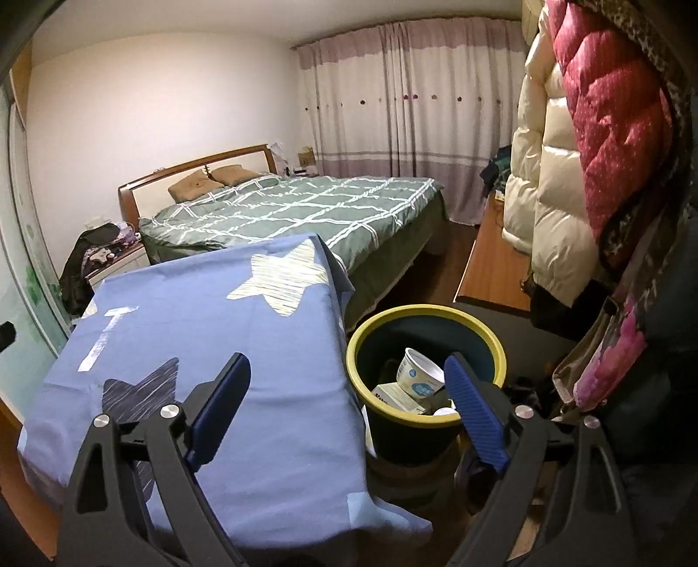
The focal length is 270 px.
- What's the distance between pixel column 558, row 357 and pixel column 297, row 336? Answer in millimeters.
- 714 millimeters
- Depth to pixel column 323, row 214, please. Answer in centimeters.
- 141.0 centimeters
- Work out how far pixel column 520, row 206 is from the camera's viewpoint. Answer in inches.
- 14.6 inches
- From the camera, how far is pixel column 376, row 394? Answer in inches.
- 14.2 inches
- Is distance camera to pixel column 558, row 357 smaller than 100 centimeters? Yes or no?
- Yes
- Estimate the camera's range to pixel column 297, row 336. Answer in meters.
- 0.346 meters
